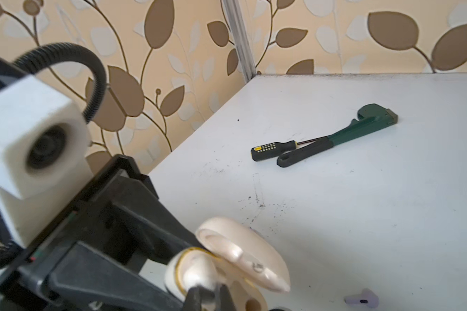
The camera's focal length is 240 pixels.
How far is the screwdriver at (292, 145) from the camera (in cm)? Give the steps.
Real span ≈ 13.6 cm
Endpoints: (251, 155), (318, 139)
Apparent span = √((318 - 251)² + (155 - 139)²) = 69 px
Depth = focal length × real span / apparent span = 240 × 13.6 / 69 = 47.3 cm
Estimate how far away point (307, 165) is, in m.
0.452
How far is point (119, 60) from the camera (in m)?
0.600
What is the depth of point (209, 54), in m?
0.775
